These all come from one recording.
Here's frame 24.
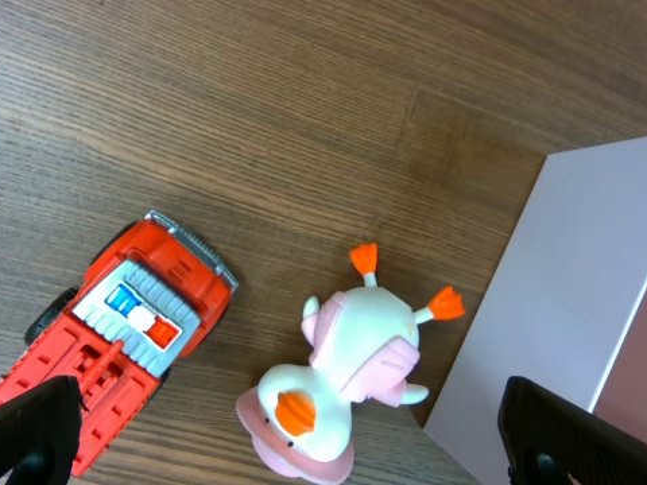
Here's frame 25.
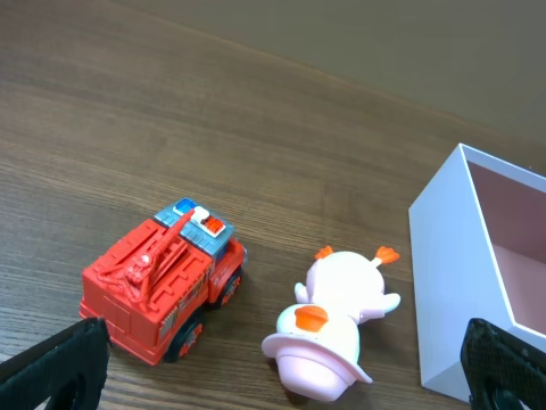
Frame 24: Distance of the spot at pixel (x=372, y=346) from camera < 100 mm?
No.

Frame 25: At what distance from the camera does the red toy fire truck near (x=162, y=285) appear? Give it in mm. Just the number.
177

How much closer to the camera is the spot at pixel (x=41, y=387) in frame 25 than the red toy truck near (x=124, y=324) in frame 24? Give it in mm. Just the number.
83

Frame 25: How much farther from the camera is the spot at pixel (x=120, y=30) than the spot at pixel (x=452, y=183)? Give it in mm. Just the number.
179

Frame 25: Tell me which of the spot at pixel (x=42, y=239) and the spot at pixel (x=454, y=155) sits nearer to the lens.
spot at pixel (x=42, y=239)

